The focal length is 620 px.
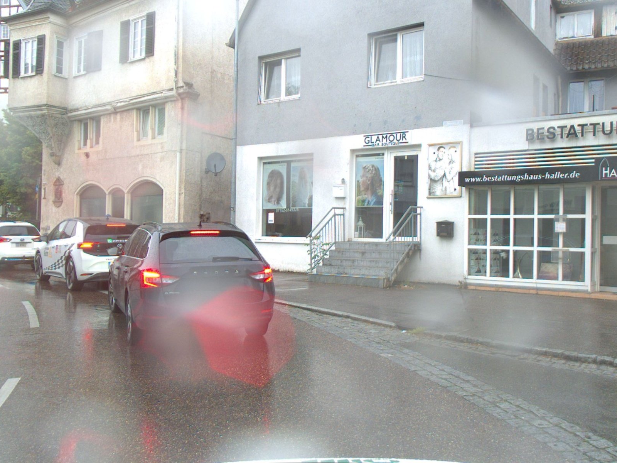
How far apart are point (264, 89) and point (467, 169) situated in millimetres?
7163

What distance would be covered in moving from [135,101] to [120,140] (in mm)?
1750

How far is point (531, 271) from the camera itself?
46.4 feet

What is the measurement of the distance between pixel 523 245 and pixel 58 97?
761 inches

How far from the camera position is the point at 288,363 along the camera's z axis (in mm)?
7409

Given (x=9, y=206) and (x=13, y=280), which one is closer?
(x=13, y=280)

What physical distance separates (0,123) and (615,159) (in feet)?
135

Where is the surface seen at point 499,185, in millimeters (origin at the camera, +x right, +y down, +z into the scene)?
(4284, -977, 13852)

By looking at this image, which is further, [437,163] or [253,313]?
[437,163]

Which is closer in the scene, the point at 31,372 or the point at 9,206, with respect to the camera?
the point at 31,372

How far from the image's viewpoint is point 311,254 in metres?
17.4

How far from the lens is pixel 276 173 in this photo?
60.8 feet

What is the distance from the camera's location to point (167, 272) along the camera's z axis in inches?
281

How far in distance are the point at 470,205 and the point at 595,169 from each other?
9.27 feet

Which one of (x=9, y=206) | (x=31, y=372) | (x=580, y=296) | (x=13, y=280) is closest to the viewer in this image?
(x=31, y=372)

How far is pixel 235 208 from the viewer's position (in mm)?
18904

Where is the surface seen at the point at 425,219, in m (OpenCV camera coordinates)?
(2.88, -0.28, 15.32)

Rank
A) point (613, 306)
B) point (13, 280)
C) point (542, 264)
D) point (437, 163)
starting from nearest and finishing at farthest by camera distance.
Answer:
point (613, 306)
point (542, 264)
point (437, 163)
point (13, 280)

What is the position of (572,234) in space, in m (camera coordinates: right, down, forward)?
(5.80, 0.07, 13.60)

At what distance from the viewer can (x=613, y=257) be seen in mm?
15521

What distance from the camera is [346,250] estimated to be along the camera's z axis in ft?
51.4

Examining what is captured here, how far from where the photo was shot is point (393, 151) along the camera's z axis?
52.8ft

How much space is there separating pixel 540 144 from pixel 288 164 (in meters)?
7.38
